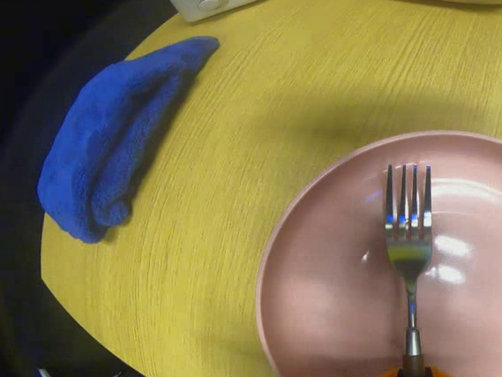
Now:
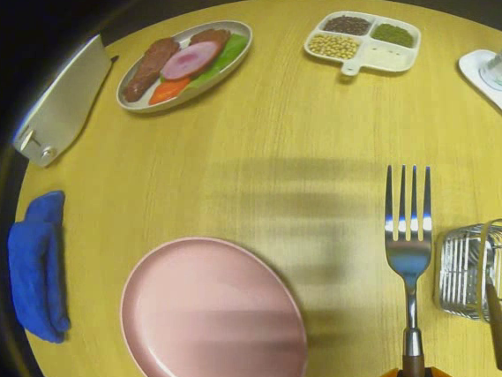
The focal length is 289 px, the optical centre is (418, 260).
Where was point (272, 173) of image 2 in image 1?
out of view
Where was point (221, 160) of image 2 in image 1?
out of view
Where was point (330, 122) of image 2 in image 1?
out of view
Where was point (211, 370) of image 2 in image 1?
hidden
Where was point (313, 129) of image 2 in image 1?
out of view
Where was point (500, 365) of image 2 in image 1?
out of view
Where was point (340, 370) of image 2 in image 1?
out of view
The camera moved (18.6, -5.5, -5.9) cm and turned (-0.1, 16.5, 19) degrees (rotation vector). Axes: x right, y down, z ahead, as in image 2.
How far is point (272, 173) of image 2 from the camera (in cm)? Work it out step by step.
Match in image 1: out of view, so can't triangulate
Depth ≈ 27.4 cm
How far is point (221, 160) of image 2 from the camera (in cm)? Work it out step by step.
Match in image 1: out of view, so can't triangulate
Depth ≈ 24.9 cm
